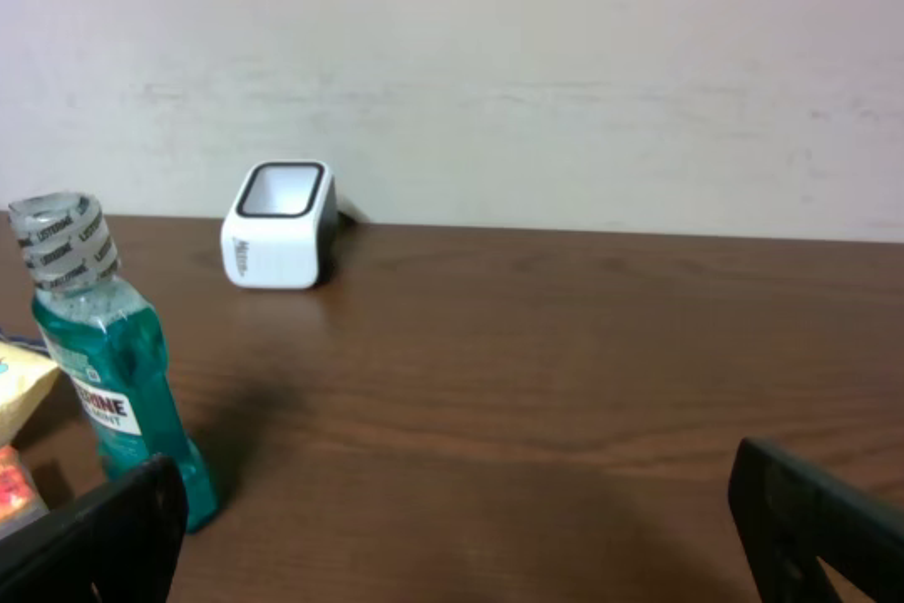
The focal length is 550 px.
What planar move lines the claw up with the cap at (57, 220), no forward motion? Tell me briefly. It needs 15.4 centimetres left and 1.1 centimetres up.
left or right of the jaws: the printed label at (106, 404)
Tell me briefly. Going by the photo, left.
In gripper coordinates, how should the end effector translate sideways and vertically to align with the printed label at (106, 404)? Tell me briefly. Shift 15.2 centimetres left and 7.1 centimetres down.
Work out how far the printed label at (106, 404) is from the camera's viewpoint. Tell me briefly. Depth: 24.0 centimetres.
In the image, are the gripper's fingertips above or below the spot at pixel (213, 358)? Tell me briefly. In the image, the gripper's fingertips are below the spot at pixel (213, 358).
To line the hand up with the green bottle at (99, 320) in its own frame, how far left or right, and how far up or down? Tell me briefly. It's 14.4 centimetres left and 3.0 centimetres down.
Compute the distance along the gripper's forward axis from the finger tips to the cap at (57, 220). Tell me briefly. That'd be 13.4 centimetres.
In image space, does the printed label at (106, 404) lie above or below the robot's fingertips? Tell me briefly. In the photo, the printed label at (106, 404) is above the robot's fingertips.
